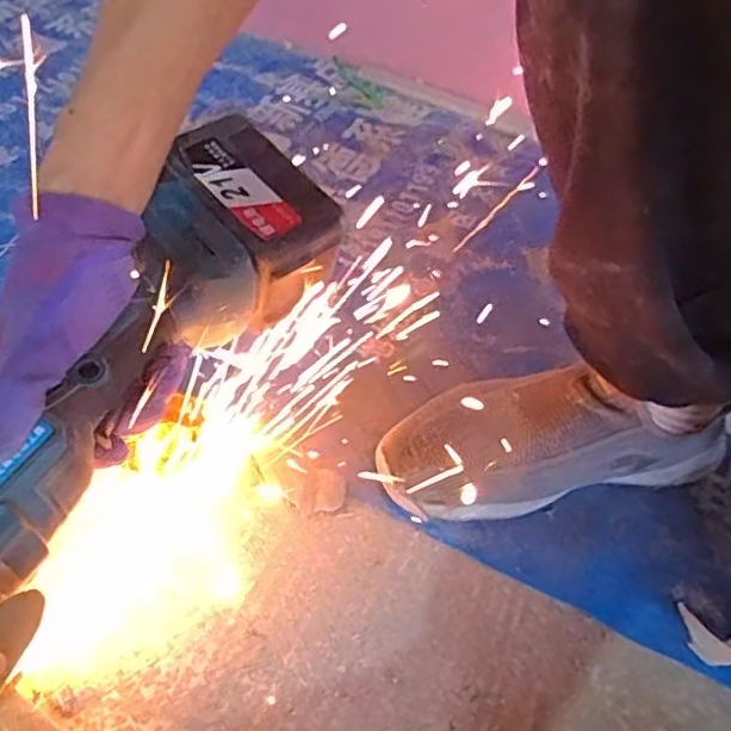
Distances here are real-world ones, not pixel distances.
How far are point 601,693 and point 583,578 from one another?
0.255ft

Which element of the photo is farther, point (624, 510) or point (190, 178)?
point (624, 510)

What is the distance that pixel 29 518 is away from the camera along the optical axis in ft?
0.920

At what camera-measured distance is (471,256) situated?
2.364 ft

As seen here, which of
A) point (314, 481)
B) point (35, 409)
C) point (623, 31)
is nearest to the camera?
point (623, 31)

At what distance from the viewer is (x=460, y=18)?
88.9 cm

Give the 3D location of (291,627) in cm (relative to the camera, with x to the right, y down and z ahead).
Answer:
(-4.7, 16.3, 40.8)

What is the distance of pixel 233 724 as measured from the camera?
0.359 metres

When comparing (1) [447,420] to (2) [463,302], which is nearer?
(1) [447,420]

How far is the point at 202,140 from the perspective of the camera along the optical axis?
0.413m

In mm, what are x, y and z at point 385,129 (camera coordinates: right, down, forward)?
(16, -281, 879)

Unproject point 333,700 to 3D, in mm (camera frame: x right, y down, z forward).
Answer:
(-20, 195, 383)

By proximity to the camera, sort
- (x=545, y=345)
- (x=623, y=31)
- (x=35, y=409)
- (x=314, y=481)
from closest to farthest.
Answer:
(x=623, y=31), (x=35, y=409), (x=314, y=481), (x=545, y=345)

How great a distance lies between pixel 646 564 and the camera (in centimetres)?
50.7

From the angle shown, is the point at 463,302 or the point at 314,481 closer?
the point at 314,481

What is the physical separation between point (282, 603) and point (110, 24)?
13.15 inches

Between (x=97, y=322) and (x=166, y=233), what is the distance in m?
0.068

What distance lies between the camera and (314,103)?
885mm

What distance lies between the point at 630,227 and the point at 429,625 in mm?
265

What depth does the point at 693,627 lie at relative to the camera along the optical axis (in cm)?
47.3

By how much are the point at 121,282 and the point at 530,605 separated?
0.328 meters

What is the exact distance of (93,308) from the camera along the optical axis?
337 millimetres

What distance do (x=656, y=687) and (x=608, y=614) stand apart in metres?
0.049
